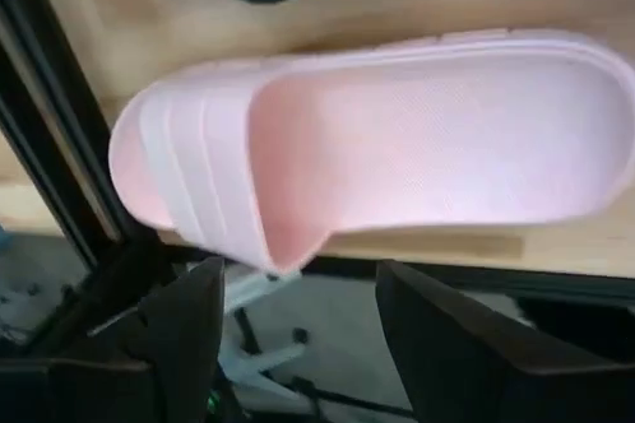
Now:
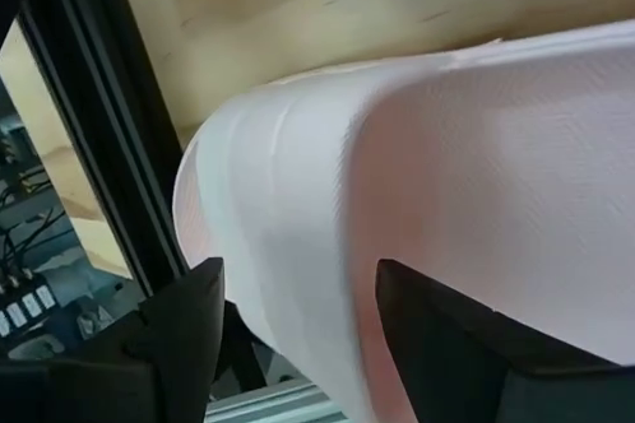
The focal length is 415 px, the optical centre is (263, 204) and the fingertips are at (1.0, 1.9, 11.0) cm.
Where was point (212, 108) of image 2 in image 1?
[135, 87]
